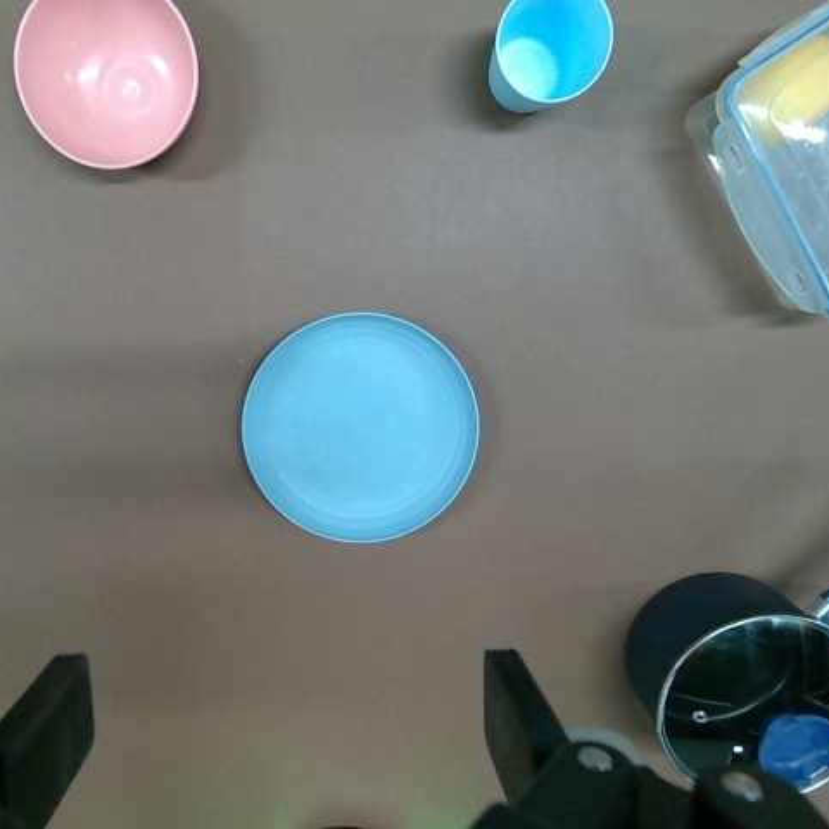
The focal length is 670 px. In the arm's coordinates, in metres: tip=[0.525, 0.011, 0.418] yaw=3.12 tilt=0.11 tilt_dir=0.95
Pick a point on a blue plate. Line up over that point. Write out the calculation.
Blue plate: at (361, 413)
Where the gripper would land: (347, 385)
Offset right in the picture: about 0.012 m
Offset up in the picture: about -0.025 m
Picture right, in the arm's axes = (cos(yaw), sin(yaw)) = (cos(3.12), sin(3.12)) = (-1.000, 0.022)
Picture up, in the arm's axes = (-sin(yaw), cos(yaw)) = (-0.022, -1.000)
Move = offset right * picture right + offset up * picture up = 0.012 * (-1.000, 0.022) + (-0.025) * (-0.022, -1.000) = (-0.011, 0.025) m
Goal = tip + move = (0.525, 0.011) + (-0.011, 0.025) = (0.514, 0.036) m
Distance to move = sqrt((-0.011)^2 + 0.025^2) = 0.027 m
Lined up before the move (within 0.02 m)? 0.027 >= 0.02, so no
